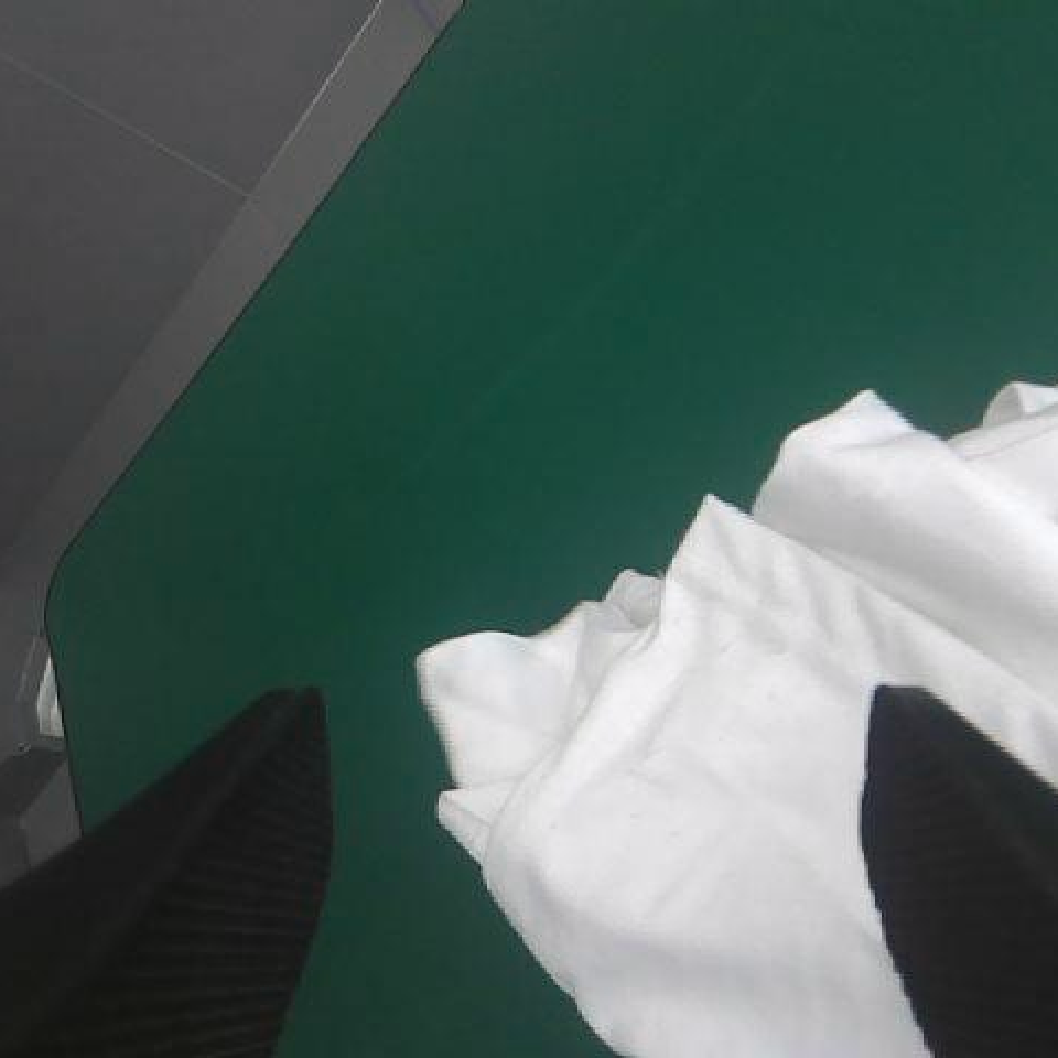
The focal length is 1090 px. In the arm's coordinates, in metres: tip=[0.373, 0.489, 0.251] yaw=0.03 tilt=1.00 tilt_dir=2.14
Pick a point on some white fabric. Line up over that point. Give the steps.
White fabric: at (653, 803)
Going straight down, the gripper lands at: (1025, 883)
Gap right in the image ≈ -0.060 m
Gap up in the image ≈ 0.015 m
Image right, in the arm's axes = (cos(yaw), sin(yaw)) = (cos(0.03), sin(0.03)) = (1.000, 0.030)
Image up, in the arm's axes = (-sin(yaw), cos(yaw)) = (-0.030, 1.000)
Move = gap right × image right + gap up × image up = -0.060 × (1.000, 0.030) + 0.015 × (-0.030, 1.000) = (-0.060, 0.013) m
Target = tip + move = (0.373, 0.489) + (-0.060, 0.013) = (0.313, 0.502) m
Distance to move = √((-0.060)² + 0.013²) = 0.061 m
Lined up before the move (within 0.02 m)? 0.061 ≥ 0.02, so no
